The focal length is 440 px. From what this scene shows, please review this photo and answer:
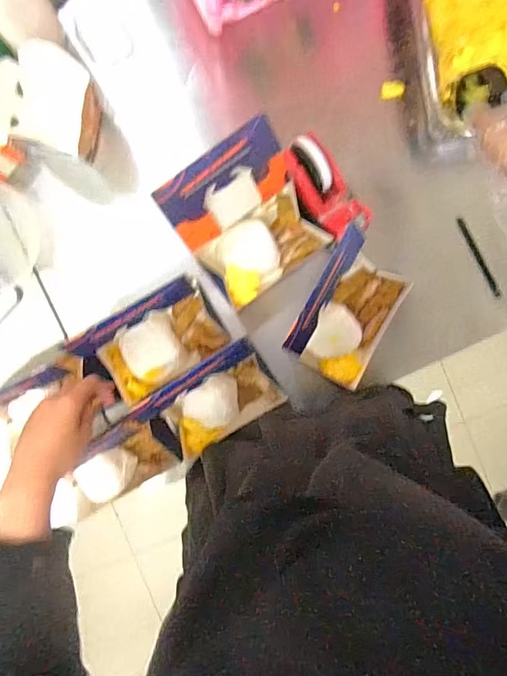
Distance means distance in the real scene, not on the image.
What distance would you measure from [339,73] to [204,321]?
1.614ft

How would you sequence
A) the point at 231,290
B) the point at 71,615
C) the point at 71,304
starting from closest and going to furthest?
the point at 71,615 < the point at 231,290 < the point at 71,304

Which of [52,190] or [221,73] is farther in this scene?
[221,73]

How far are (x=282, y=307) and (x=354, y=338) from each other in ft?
0.396

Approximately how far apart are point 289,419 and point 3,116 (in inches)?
22.83

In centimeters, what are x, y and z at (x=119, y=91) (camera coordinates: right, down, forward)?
(-22.5, -41.3, 74.5)

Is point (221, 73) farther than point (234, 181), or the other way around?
point (221, 73)

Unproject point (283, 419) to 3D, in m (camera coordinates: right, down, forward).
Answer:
(0.039, 0.104, 0.570)

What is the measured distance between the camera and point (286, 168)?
0.610 meters

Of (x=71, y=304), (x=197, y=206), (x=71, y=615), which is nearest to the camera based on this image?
(x=71, y=615)

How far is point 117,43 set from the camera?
0.715 m

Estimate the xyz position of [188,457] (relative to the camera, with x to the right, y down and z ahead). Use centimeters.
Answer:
(-9.8, 17.9, 67.0)

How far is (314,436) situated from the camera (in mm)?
543

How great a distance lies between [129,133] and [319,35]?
0.358 m

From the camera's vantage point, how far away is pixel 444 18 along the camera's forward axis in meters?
0.665

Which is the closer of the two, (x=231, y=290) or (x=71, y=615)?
(x=71, y=615)

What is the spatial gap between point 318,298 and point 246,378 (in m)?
0.199

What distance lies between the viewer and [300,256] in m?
0.668

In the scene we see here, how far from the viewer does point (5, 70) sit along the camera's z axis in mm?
607

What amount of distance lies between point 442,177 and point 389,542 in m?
0.557

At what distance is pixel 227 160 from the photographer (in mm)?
577

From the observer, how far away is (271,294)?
0.692 m

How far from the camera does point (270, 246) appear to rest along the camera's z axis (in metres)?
0.643
